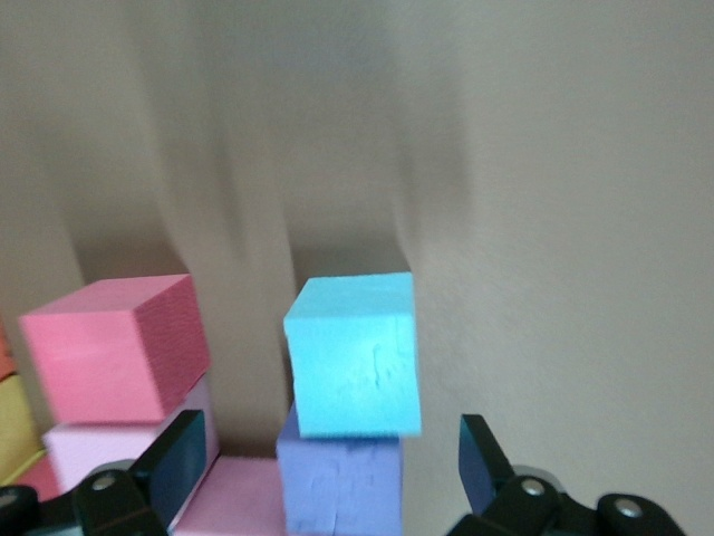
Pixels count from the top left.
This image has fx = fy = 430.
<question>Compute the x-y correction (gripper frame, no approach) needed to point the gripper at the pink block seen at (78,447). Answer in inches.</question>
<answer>left 5.3 inches, down 1.3 inches</answer>
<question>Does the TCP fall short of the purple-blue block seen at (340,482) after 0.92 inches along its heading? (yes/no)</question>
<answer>yes</answer>
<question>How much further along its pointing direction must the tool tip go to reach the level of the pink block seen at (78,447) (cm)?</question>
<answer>5.2 centimeters</answer>
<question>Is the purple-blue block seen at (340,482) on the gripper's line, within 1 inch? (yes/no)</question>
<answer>no</answer>
